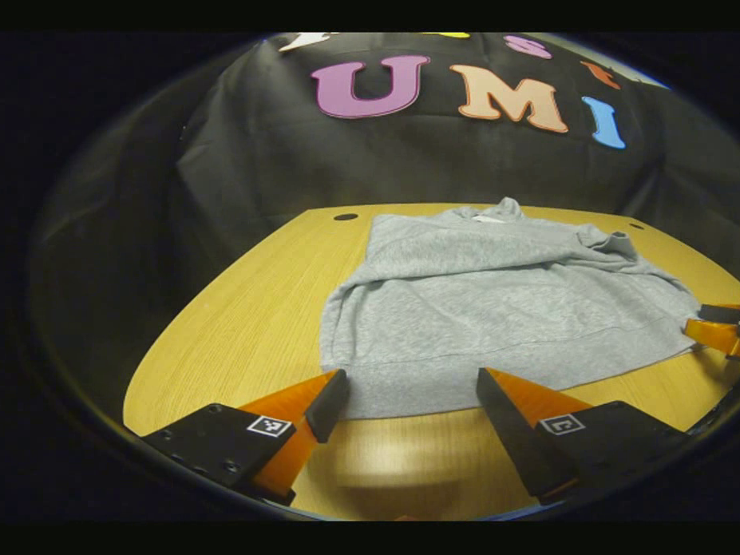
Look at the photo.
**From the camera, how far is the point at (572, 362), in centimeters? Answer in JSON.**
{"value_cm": 12.5}

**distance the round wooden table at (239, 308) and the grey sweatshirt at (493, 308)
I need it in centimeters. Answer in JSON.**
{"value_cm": 24.7}

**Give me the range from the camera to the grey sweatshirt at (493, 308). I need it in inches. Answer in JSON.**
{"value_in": 7.5}

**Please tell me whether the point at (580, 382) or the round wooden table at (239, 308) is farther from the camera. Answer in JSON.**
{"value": "round wooden table at (239, 308)"}

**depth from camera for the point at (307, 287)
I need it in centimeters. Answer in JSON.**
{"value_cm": 27.2}

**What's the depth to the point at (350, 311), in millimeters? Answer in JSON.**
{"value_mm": 208}

